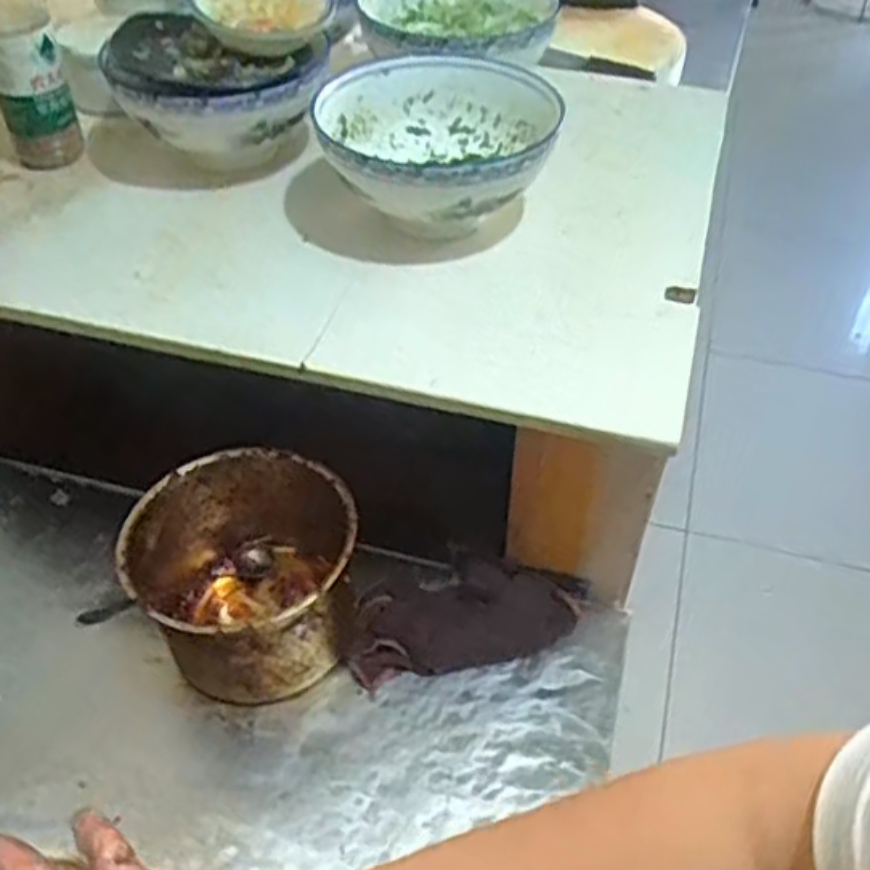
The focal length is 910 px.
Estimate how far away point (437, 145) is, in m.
0.713
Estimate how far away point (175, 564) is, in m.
0.669
